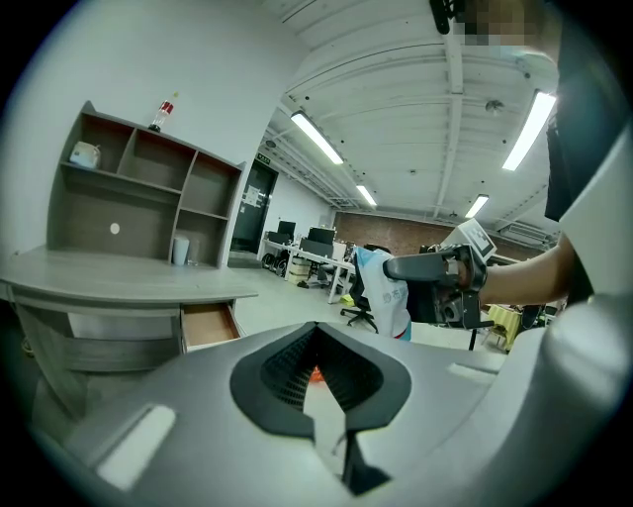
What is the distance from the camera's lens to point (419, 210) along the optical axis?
13.698 feet

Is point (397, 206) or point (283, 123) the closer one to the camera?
point (283, 123)

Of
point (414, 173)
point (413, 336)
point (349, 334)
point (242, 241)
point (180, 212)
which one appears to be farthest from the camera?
point (242, 241)

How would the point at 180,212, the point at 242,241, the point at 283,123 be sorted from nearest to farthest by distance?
the point at 180,212
the point at 283,123
the point at 242,241

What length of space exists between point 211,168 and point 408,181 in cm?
379.3

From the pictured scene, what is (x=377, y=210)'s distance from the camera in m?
5.047

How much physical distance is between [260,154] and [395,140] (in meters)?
2.645

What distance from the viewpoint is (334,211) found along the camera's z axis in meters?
5.781

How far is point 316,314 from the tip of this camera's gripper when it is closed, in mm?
2127

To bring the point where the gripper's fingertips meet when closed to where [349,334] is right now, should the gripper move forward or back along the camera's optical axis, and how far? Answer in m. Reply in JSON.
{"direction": "back", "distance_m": 0.025}

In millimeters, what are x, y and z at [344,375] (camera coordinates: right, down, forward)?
(17, 74, 72)

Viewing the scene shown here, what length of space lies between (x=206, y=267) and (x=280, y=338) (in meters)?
0.823

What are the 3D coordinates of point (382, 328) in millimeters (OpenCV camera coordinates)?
(87, 103, 173)

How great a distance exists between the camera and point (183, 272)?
52.6 centimetres

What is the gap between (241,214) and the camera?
349.7cm

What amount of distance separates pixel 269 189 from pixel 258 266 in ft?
7.027

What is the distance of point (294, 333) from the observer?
0.287ft

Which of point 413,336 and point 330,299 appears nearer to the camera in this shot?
point 413,336

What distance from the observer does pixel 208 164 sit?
2.130ft

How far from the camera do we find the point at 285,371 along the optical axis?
69mm

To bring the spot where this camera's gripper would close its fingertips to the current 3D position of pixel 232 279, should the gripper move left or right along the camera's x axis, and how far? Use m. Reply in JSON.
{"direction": "left", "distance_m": 0.400}

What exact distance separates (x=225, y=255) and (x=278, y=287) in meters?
2.027

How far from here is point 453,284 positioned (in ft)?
0.533

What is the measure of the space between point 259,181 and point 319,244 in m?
2.449

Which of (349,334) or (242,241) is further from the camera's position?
(242,241)

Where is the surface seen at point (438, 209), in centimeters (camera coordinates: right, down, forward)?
(345.8, -114.0, 343.5)

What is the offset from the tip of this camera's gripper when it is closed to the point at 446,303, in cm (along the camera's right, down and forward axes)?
(18.0, 2.3, 5.7)
